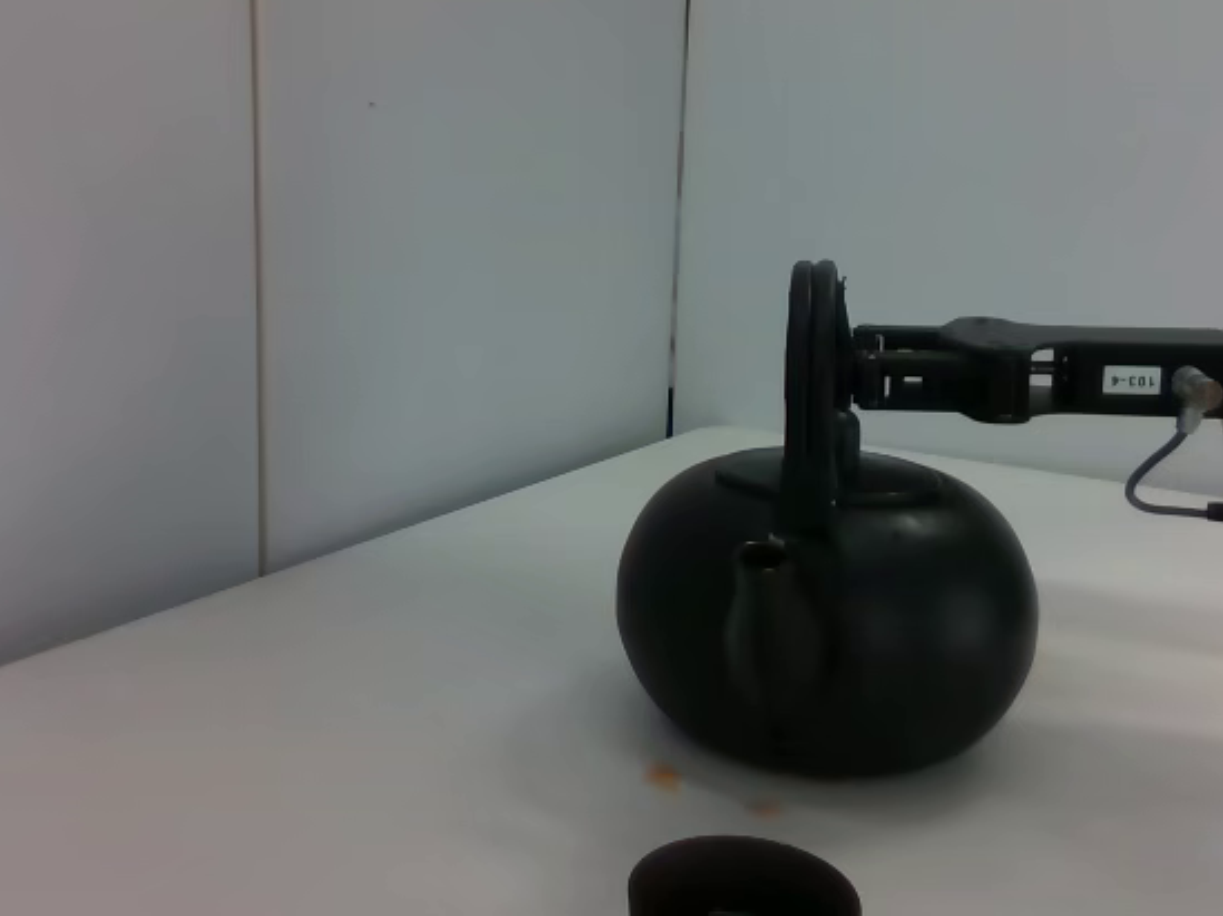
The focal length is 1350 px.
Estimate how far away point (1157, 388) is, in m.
0.41
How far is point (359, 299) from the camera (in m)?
0.65
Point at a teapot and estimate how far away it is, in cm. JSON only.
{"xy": [825, 602], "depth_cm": 38.7}
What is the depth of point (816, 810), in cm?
40.4
